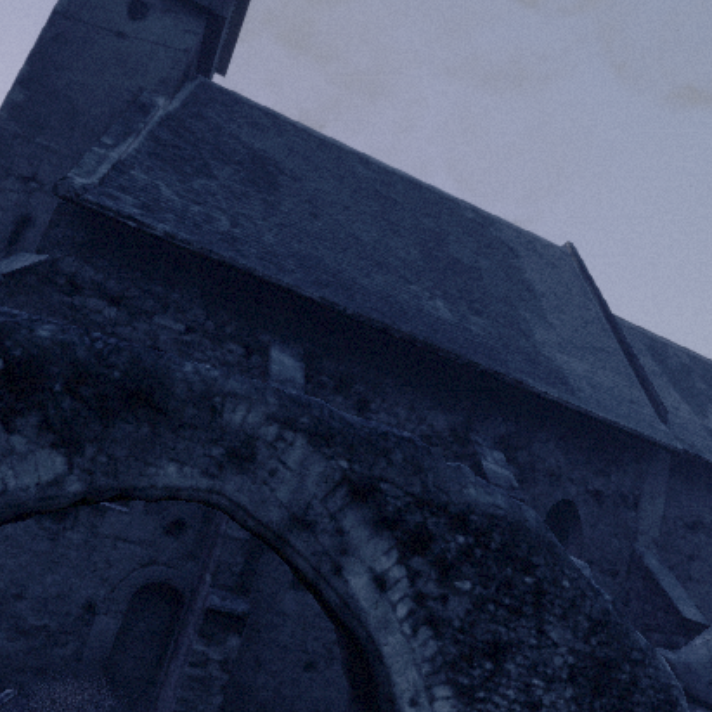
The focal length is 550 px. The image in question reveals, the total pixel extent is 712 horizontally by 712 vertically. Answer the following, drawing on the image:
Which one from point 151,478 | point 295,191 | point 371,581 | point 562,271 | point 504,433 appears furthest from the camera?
point 562,271

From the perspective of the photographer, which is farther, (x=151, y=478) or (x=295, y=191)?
(x=295, y=191)

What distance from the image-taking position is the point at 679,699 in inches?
247

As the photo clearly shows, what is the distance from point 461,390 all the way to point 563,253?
8.90 m

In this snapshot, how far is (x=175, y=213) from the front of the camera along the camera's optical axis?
9.63 meters

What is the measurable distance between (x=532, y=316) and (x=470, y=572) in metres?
9.38

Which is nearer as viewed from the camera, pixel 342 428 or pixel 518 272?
pixel 342 428

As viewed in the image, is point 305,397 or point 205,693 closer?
point 305,397

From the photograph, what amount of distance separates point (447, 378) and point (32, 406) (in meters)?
8.04

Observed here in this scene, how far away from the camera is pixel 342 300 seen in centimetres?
1011

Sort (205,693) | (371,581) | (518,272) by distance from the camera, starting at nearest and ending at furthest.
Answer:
(371,581) → (205,693) → (518,272)

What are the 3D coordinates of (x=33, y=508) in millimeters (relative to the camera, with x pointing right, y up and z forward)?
(-2793, -1317, 4563)

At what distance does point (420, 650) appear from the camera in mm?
5460

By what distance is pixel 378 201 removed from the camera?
14.2 meters

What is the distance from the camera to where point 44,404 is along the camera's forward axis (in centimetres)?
462

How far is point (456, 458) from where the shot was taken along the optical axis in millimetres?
11058

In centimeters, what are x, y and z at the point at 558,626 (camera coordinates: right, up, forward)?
(197, -267, 595)

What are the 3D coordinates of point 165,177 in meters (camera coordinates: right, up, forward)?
(-3.71, 3.48, 10.23)

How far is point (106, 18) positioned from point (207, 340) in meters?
8.41

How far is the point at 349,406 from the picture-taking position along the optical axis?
1030 centimetres

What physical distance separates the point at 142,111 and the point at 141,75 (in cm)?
145

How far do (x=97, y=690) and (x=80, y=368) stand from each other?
6.08m

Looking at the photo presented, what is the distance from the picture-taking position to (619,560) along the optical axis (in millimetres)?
12288
